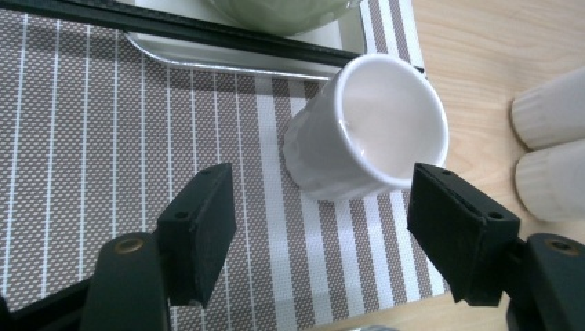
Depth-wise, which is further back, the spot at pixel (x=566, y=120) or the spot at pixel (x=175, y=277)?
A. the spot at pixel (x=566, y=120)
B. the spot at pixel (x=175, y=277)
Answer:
A
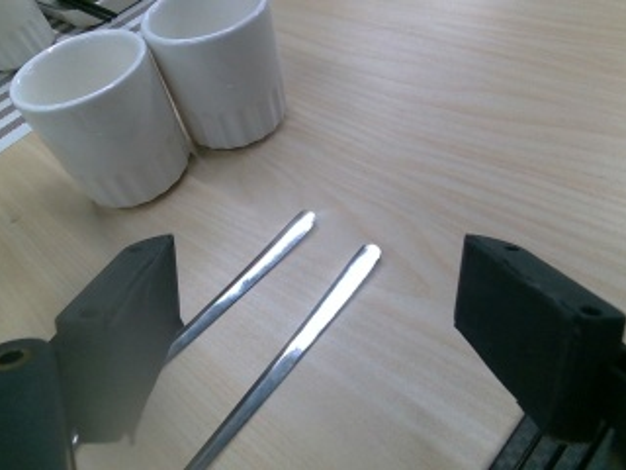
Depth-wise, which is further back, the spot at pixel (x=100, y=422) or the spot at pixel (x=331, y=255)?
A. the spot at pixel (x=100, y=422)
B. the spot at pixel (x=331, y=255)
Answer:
B
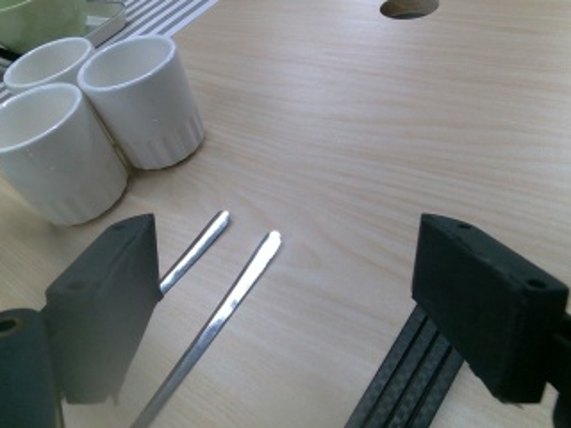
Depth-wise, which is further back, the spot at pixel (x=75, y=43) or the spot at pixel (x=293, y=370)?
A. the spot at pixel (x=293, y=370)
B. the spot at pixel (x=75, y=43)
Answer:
B
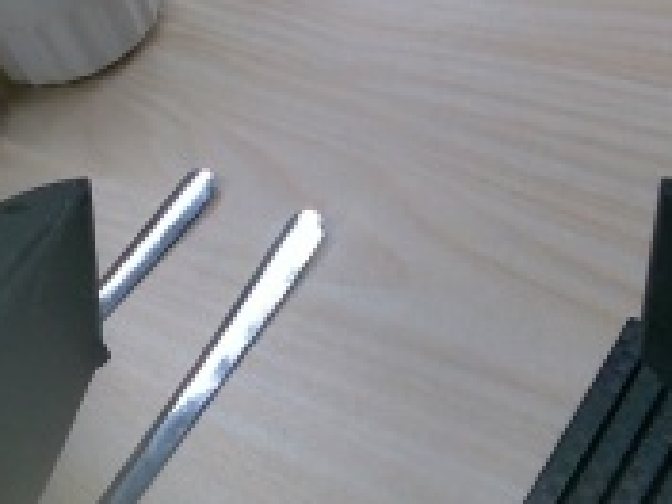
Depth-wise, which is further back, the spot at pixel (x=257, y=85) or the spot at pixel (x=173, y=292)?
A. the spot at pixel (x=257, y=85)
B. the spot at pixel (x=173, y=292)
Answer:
A
